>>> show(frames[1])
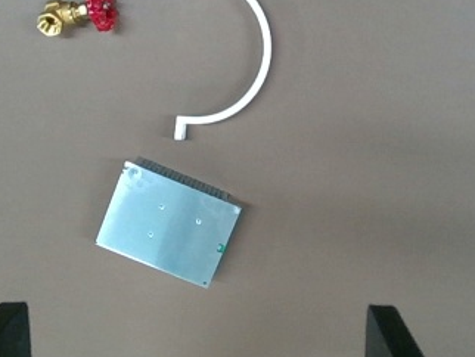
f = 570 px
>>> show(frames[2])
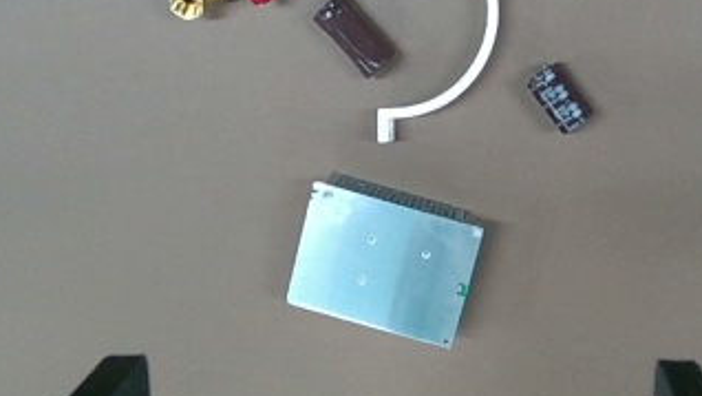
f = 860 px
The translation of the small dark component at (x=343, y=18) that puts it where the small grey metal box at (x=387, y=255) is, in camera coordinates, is 3.3 cm right, 17.5 cm down and 0.3 cm back.
